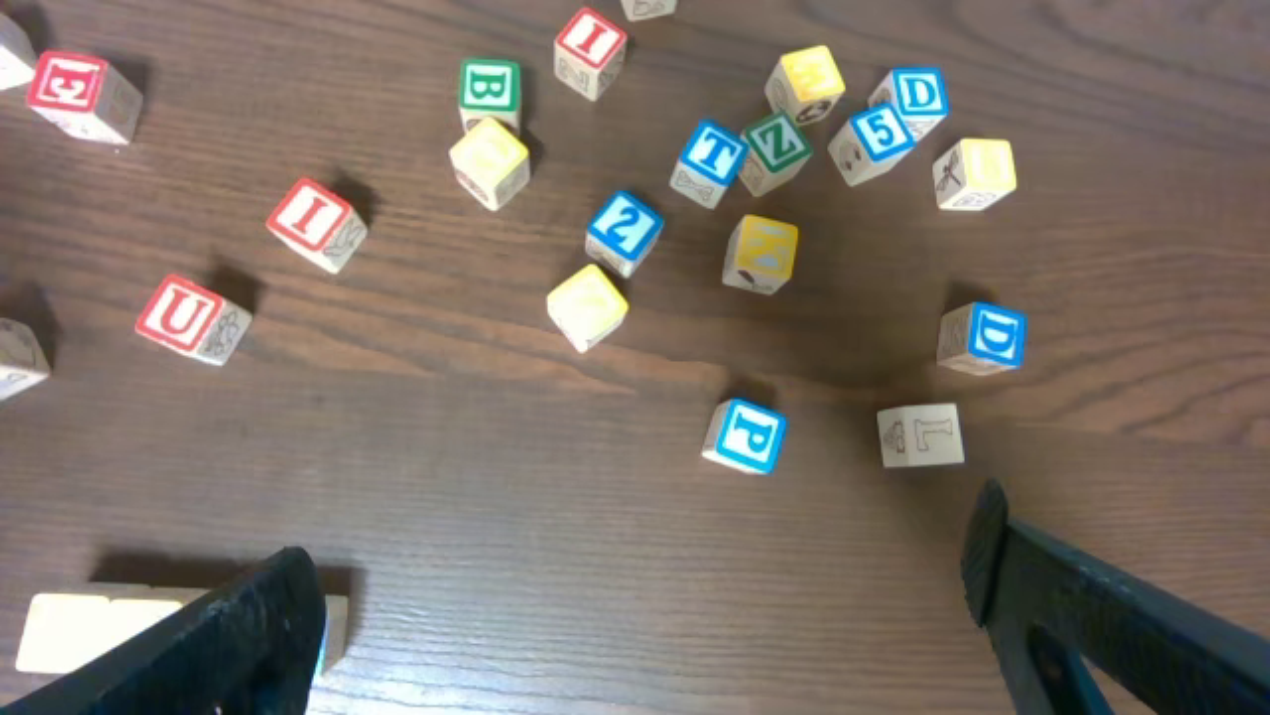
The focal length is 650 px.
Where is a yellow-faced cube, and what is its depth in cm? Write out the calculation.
Pixel: (588, 306)
Endpoints: (566, 280), (608, 335)
Size in the image = sqrt((608 - 566)**2 + (335 - 280)**2) = 69 px
Physical size ~ 3.5 cm
Depth = focal length * physical size / size in the image = 650 * 3.5 / 69 = 33.0 cm
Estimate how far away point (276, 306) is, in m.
0.333
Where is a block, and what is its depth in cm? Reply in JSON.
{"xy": [82, 96], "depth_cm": 31.3}
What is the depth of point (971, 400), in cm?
36.9
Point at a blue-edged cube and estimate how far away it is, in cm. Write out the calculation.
Pixel: (747, 428)
Endpoints: (712, 425), (779, 448)
Size in the image = sqrt((779 - 712)**2 + (448 - 425)**2) = 71 px
Physical size ~ 3.5 cm
Depth = focal length * physical size / size in the image = 650 * 3.5 / 71 = 32.0 cm
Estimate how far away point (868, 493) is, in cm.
35.1
